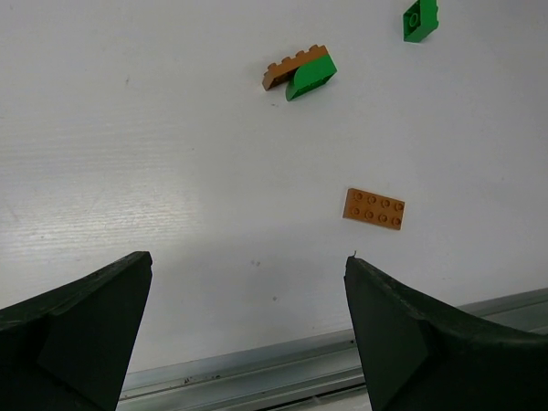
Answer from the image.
On the screen, to get to the thin reddish-brown studded plate at (368, 207), which vertical direction does the green brick at (419, 20) need to take?
down
From the camera's perspective, does the hand sit right or left of the thin reddish-brown studded plate at (368, 207)?
left
Is the green brick at (419, 20) to be moved right or left in the image to line up with the gripper, which stays still?
left
Would the gripper's fingertips pass the green brick at (419, 20) on a forward move of 40 centimetres? Yes or no?
Yes.
